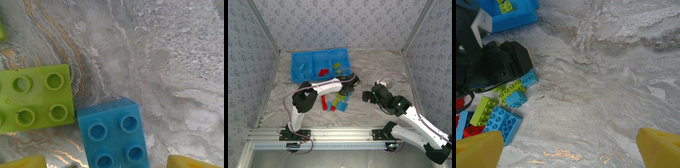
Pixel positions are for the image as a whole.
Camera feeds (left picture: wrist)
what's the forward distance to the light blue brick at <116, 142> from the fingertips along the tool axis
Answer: 1.2 cm.
